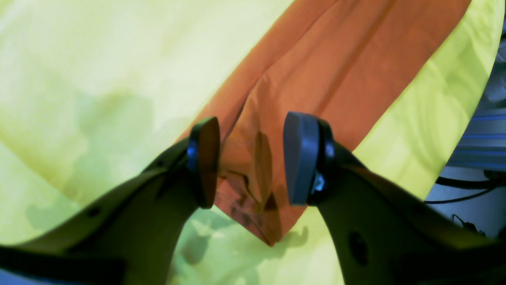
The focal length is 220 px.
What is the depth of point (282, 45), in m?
0.183
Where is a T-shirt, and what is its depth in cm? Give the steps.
Position in the image: (336, 59)
Endpoints: (263, 37), (372, 126)
Size in the image = √((372 − 263)² + (126 − 37)²) = 141 px
True size ≈ 13.1 cm
Distance = focal length × true size ÷ size in the image = 220 × 13.1 ÷ 141 = 20.4 cm
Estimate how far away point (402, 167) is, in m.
0.219
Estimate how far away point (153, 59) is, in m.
0.158
